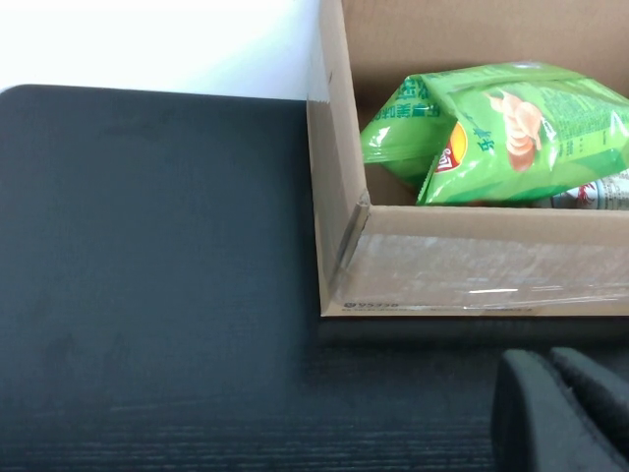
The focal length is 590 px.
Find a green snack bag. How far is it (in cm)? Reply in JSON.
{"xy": [409, 130], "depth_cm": 38.8}
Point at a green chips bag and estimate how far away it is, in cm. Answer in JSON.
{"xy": [514, 132], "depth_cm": 35.2}
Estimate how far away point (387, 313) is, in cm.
44.1
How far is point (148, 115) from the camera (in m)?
0.527
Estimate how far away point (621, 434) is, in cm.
8.7
